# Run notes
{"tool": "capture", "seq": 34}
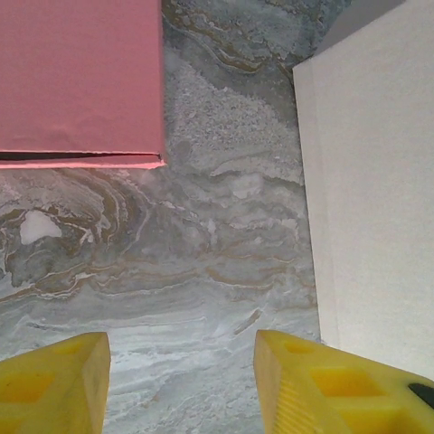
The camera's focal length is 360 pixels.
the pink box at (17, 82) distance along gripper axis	105 mm.
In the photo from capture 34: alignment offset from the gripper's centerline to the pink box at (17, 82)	76 mm left; 58 mm up.
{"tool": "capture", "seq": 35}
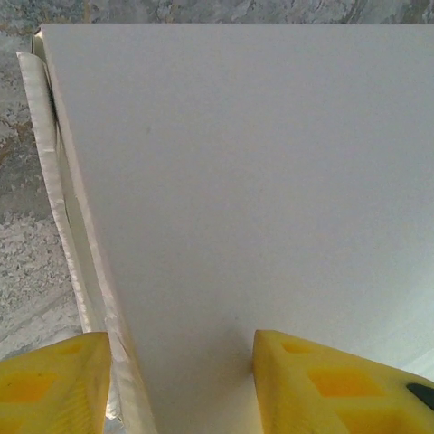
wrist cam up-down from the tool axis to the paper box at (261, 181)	34 mm up.
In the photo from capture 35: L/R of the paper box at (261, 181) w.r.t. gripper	Right.
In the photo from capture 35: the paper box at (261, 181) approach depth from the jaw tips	37 mm.
